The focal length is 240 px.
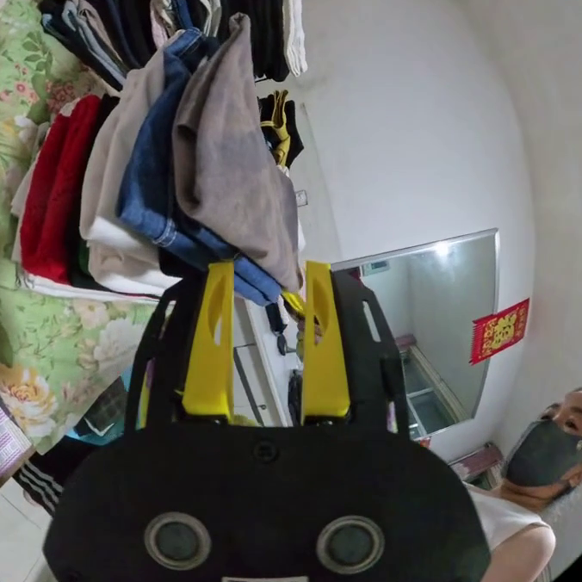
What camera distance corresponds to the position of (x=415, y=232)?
1477 mm

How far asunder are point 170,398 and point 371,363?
6.4cm

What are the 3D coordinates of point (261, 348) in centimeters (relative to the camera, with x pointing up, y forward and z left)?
(-29.6, 122.5, 15.0)

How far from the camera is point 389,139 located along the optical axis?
1.310 meters

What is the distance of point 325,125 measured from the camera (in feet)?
4.394

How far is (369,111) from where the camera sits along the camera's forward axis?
126.5cm

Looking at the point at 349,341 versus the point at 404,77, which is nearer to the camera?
the point at 349,341

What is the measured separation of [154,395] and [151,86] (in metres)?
0.227

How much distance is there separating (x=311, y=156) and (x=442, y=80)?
1.172m

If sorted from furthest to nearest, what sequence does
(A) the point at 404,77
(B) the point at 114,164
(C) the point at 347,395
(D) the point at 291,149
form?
(A) the point at 404,77, (D) the point at 291,149, (B) the point at 114,164, (C) the point at 347,395

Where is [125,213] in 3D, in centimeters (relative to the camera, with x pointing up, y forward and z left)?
(3.8, 10.2, 8.5)

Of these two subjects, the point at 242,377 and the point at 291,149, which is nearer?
the point at 291,149

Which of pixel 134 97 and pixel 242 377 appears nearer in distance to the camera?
pixel 134 97

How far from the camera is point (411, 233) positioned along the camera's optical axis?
4.861 feet

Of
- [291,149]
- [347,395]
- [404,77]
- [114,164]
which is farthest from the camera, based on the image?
[404,77]

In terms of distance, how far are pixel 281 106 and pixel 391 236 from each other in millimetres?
1131

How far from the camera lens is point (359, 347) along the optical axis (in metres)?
0.081

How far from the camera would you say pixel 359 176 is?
1.420 meters

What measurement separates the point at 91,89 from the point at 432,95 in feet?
6.242

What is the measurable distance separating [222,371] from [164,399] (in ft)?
0.067

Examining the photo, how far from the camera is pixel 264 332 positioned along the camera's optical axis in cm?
130.9

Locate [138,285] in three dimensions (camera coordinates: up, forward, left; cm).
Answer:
(0.2, 18.6, 13.3)

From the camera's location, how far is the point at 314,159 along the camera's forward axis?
4.673ft
